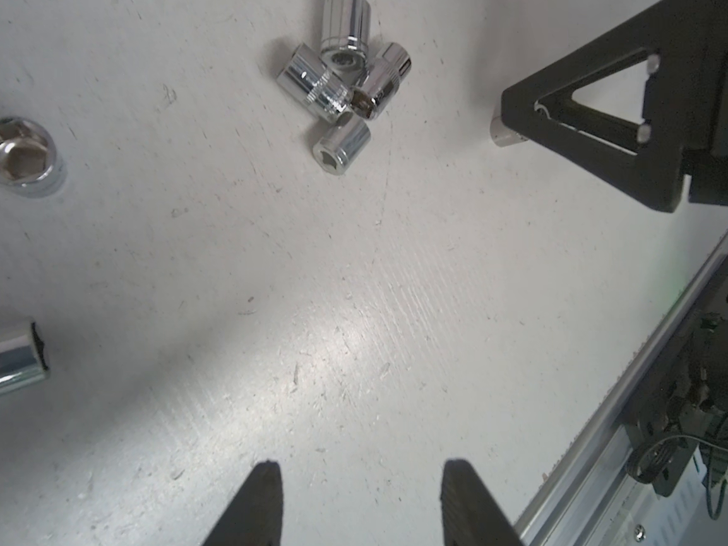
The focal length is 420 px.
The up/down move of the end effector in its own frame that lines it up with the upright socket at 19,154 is 5.5 centimeters up.
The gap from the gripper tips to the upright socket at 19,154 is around 10.0 centimeters.
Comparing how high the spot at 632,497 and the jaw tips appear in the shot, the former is lower.
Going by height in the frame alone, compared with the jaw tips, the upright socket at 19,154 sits higher.
